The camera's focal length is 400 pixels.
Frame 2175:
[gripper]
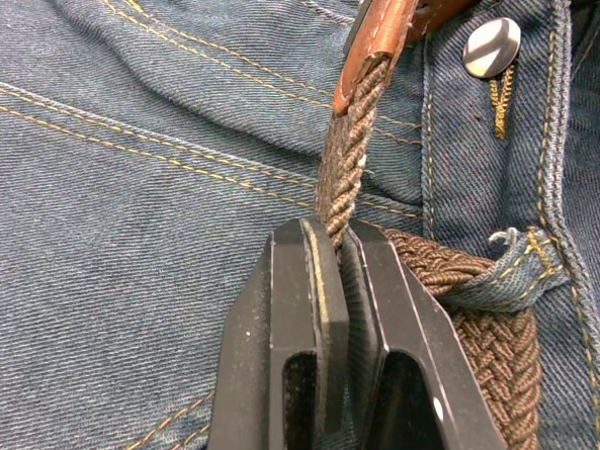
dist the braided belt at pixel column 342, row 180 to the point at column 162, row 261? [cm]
about 6.2 centimetres
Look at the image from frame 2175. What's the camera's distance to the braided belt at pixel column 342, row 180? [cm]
about 7.9 centimetres
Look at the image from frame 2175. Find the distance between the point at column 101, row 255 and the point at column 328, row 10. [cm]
about 11.5 centimetres
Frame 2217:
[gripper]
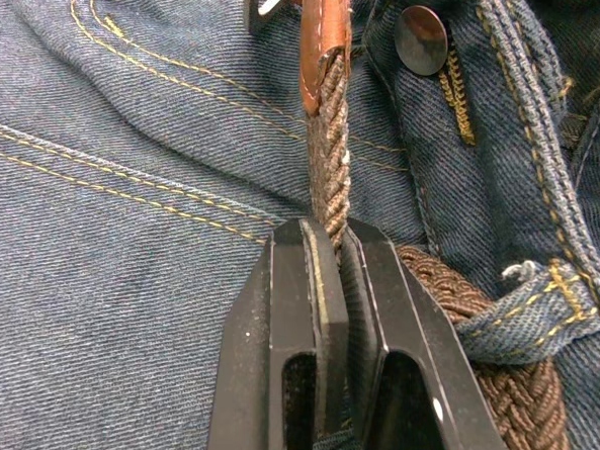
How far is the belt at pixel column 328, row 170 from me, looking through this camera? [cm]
about 8.0 centimetres
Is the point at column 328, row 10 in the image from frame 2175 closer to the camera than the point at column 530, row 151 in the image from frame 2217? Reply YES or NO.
NO
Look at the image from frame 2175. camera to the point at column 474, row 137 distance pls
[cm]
about 10.8 centimetres
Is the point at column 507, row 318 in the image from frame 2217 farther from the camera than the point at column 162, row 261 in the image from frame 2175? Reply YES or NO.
NO
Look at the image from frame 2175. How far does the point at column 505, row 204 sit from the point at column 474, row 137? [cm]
about 2.1 centimetres
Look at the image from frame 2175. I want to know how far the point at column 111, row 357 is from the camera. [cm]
about 10.2 centimetres
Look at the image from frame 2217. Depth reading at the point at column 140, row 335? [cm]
about 10.3 centimetres
